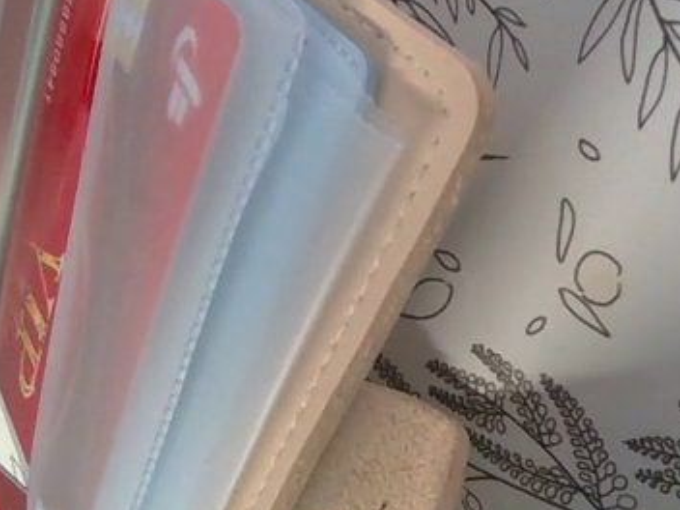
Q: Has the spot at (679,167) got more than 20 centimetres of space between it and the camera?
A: no
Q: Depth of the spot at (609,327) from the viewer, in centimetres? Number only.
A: 9
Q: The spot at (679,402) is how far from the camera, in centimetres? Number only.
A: 9
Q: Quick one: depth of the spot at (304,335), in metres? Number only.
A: 0.09
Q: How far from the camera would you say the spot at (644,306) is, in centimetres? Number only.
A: 9
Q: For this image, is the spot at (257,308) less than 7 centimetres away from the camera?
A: no
